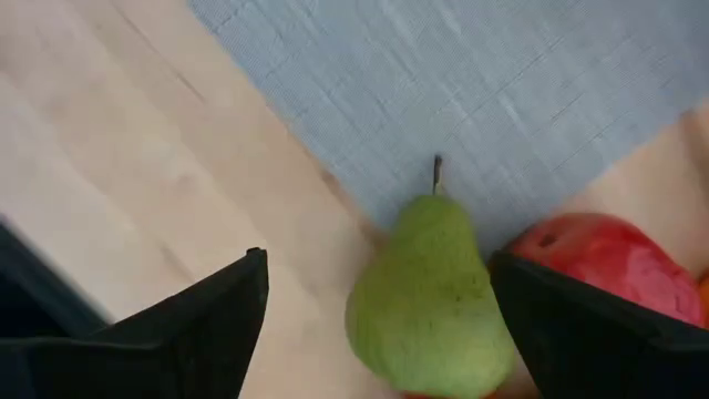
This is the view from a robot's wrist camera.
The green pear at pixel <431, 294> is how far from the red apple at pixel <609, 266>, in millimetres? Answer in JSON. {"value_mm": 79}
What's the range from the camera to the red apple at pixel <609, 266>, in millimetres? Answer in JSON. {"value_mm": 152}
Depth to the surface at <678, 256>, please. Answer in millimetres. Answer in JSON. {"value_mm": 216}
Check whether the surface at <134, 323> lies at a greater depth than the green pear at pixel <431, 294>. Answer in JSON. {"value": false}
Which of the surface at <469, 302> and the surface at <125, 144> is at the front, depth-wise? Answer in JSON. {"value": "surface at <469, 302>"}
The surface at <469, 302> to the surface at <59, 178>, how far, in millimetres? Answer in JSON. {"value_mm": 206}
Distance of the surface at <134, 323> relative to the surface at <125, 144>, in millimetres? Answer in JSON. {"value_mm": 147}
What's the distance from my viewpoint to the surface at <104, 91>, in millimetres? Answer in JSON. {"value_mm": 172}
